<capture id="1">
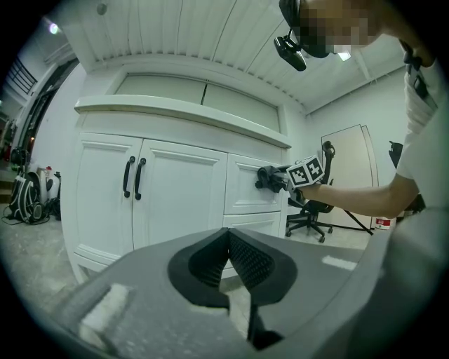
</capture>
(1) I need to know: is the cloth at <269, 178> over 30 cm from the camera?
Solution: Yes
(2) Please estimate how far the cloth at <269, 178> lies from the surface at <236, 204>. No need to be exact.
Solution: Around 16 cm
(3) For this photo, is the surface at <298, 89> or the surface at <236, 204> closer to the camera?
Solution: The surface at <236, 204>
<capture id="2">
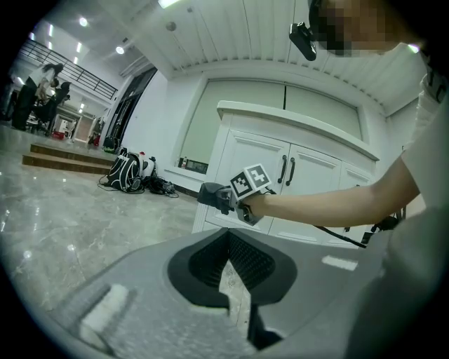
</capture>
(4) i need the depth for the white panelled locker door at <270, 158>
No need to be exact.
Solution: Around 42 cm
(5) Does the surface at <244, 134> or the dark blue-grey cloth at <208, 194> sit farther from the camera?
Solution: The surface at <244, 134>
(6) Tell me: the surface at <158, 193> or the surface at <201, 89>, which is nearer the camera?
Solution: The surface at <158, 193>
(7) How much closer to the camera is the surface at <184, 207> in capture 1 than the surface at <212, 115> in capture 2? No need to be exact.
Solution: 147 cm
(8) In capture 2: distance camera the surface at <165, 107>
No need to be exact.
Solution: Around 186 cm
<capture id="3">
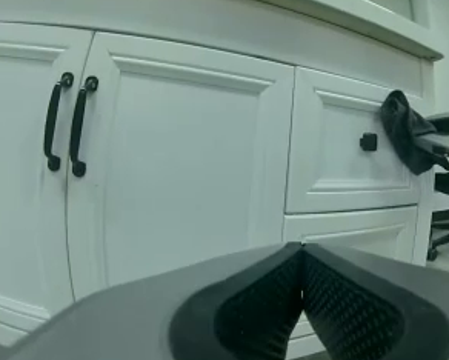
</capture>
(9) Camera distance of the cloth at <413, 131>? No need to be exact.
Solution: Around 29 cm
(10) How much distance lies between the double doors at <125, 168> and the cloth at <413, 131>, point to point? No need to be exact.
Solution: Around 43 cm
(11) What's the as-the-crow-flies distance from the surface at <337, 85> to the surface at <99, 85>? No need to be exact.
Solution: Around 33 cm
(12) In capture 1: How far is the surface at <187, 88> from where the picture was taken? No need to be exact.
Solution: Around 146 cm
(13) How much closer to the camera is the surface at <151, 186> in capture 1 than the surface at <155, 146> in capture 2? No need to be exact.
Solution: 155 cm
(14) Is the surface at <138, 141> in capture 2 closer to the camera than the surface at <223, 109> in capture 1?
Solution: No
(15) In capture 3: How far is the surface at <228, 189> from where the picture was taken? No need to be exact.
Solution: Around 31 cm
